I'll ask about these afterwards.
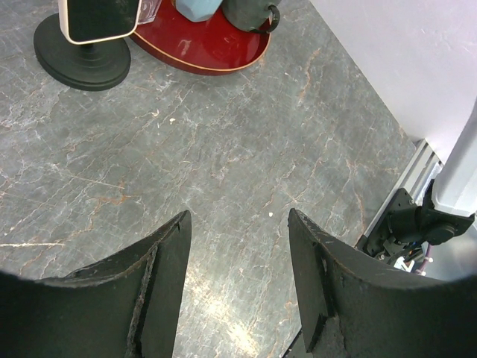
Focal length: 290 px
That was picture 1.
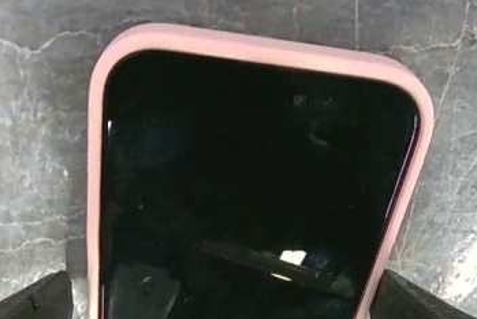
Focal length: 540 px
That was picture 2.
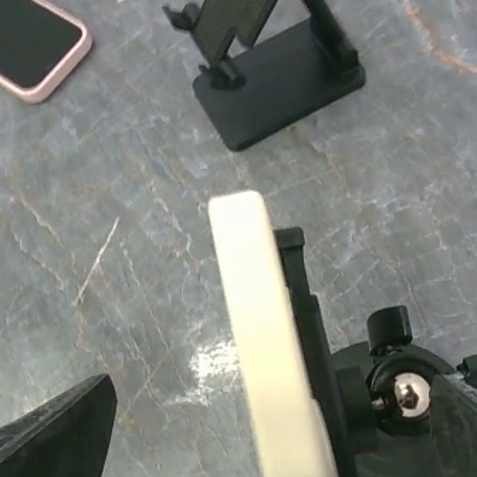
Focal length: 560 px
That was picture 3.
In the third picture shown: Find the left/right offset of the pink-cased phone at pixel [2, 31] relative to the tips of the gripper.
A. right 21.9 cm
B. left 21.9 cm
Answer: B. left 21.9 cm
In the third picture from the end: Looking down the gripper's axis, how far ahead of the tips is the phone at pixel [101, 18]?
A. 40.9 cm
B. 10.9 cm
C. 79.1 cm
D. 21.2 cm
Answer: D. 21.2 cm
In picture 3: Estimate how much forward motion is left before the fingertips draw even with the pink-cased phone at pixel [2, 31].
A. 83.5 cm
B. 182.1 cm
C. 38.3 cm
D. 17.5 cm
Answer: C. 38.3 cm
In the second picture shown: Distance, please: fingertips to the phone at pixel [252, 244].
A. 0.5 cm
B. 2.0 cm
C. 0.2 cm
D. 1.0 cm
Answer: B. 2.0 cm
